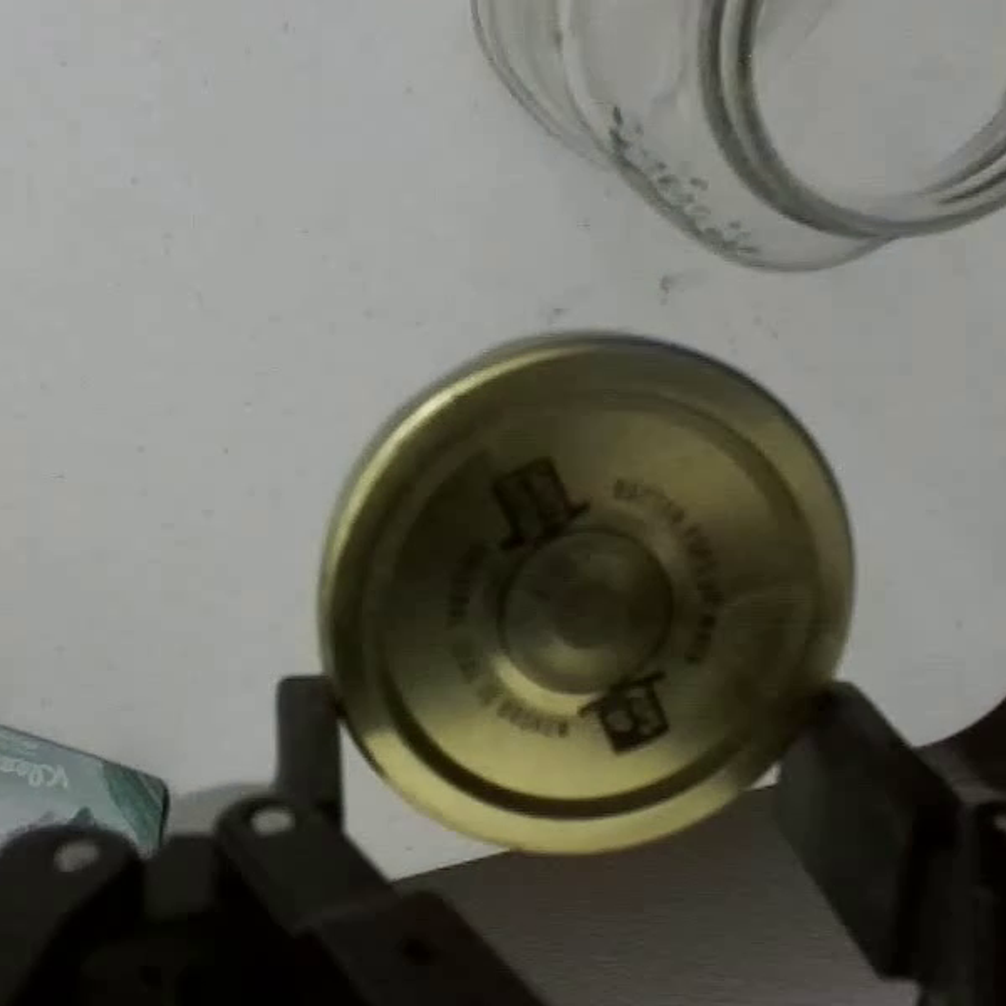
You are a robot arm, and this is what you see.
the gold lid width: 66mm
